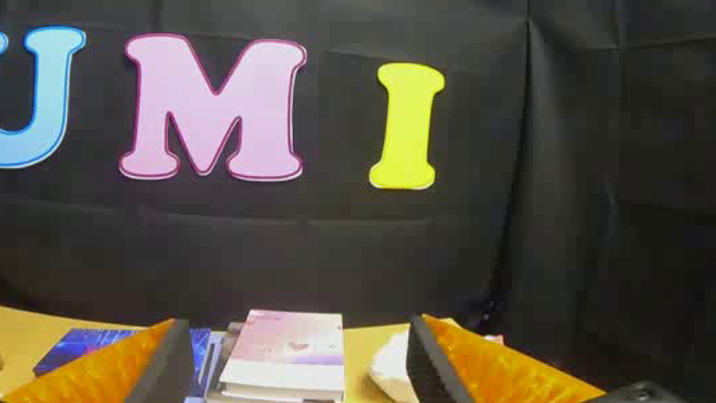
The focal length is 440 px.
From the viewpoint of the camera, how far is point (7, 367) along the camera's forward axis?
0.50 m

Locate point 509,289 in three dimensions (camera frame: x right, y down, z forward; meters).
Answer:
(0.402, 0.274, 1.105)

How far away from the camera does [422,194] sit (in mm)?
1010

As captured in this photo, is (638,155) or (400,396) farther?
(638,155)

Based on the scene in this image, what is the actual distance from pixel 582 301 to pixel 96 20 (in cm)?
133.0

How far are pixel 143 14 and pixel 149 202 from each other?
44.4cm

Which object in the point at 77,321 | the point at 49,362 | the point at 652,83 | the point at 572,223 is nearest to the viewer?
the point at 49,362

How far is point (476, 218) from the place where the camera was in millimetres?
1077

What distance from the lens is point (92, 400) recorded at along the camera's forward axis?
84 millimetres

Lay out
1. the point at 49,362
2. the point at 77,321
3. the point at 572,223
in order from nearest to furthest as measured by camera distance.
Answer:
the point at 49,362 → the point at 77,321 → the point at 572,223

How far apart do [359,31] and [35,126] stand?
0.74m

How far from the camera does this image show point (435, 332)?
139mm

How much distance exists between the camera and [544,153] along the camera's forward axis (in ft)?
3.46

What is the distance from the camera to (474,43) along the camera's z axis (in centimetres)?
101.1

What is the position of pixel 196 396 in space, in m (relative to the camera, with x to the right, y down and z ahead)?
(-0.204, 0.310, 0.514)

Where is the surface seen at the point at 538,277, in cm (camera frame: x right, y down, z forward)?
(46.5, 23.4, 106.4)

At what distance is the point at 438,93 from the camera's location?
3.250 feet

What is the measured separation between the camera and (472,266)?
1097 mm

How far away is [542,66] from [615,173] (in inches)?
15.38

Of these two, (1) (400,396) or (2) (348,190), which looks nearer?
(1) (400,396)

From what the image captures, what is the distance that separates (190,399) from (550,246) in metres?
0.90

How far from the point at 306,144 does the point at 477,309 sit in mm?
680

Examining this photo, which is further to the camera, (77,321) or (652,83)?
(652,83)
